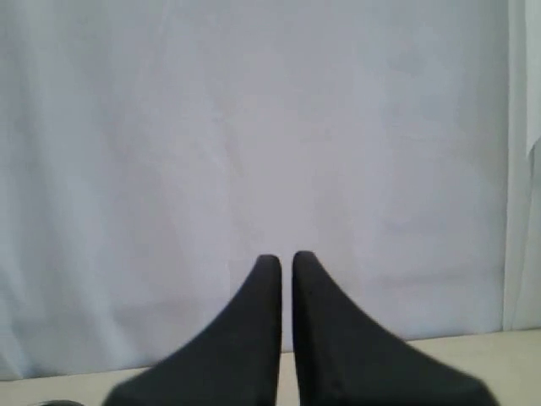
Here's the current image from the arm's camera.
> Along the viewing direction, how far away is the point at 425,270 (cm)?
Looks like 72.1cm.
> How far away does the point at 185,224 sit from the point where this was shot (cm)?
Roughly 72.3cm.
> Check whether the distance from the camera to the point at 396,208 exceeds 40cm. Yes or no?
yes
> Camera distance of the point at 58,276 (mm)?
I'd say 755mm.
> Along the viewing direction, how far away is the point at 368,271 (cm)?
I'd estimate 72.7cm.
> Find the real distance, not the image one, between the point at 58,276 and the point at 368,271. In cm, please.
55.2cm or so.
